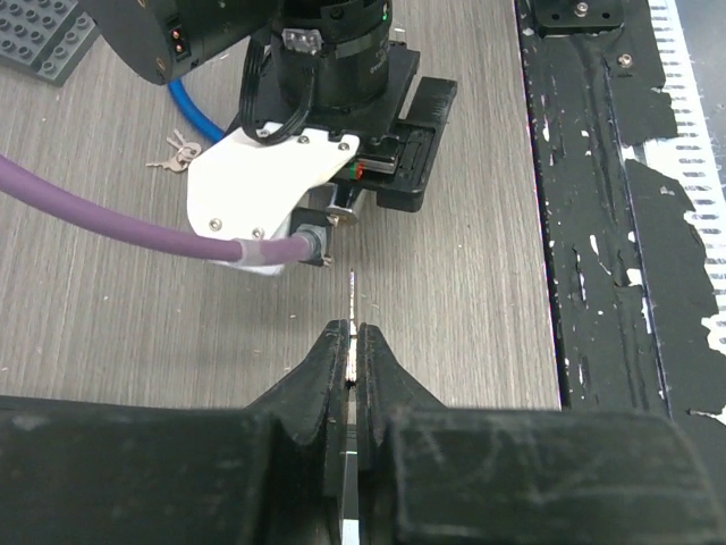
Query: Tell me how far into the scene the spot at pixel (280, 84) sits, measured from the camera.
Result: 232 millimeters
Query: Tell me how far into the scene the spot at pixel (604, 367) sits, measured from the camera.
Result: 314 millimeters
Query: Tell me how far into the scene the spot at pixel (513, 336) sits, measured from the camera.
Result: 322 millimeters
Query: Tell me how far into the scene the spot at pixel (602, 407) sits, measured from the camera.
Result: 307 millimeters
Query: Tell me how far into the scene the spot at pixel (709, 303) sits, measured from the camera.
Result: 323 millimeters
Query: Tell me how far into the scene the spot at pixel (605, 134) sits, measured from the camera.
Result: 366 millimeters
